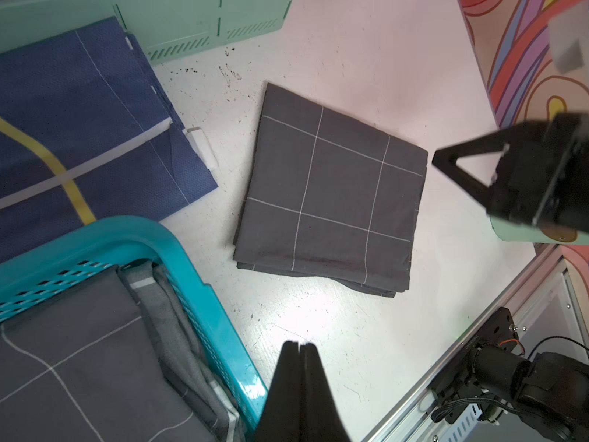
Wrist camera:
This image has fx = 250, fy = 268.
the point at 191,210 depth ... 10.1 inches.
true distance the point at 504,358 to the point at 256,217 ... 15.6 inches.
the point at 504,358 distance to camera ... 13.7 inches.
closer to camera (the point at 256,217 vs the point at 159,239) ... The point at 159,239.
